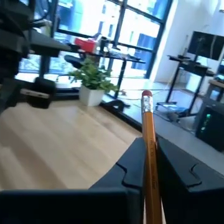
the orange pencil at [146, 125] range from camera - 0.11 m.
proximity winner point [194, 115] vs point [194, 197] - Point [194, 197].
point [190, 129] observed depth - 3.34 m.
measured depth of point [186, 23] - 5.38 m.
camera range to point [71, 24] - 4.15 m.
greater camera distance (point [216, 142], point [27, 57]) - Point [216, 142].
